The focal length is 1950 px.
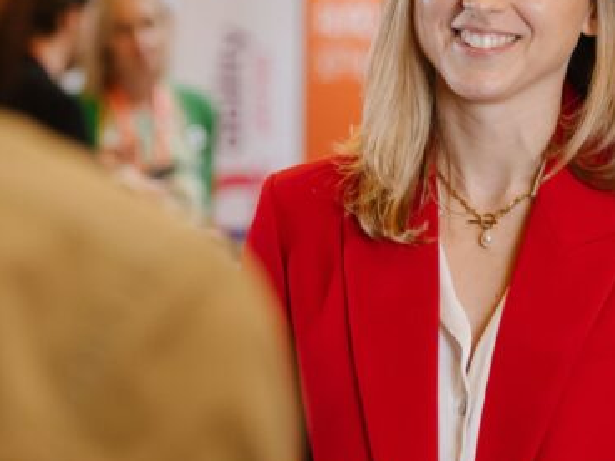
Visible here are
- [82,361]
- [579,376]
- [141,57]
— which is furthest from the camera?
[141,57]

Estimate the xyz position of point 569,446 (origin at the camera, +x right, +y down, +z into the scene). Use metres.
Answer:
(0.30, 0.25, 2.23)

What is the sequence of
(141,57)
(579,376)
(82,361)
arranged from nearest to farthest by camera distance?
1. (82,361)
2. (579,376)
3. (141,57)

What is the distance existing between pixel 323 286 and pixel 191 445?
144cm

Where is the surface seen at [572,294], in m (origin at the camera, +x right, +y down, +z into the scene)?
(0.31, 0.08, 2.28)

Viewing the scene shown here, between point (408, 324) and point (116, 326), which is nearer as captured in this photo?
point (116, 326)

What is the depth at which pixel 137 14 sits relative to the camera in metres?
6.89

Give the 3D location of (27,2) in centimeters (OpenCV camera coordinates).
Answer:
(-16, -13, 114)

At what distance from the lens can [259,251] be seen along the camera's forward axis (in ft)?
8.01

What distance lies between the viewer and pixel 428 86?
8.19 ft

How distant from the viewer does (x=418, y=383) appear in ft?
7.45

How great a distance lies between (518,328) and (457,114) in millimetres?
318

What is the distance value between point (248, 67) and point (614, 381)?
717cm

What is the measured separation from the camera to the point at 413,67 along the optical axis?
8.15 feet

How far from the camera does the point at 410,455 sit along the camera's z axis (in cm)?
225

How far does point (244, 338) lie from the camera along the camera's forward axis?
38.3 inches

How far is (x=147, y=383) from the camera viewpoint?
943 millimetres

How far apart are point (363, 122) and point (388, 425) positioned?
1.44ft

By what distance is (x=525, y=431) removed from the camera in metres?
2.23

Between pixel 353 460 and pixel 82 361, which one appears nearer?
pixel 82 361

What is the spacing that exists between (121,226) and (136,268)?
0.09 ft

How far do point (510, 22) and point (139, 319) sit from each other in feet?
4.88

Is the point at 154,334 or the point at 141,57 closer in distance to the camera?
the point at 154,334
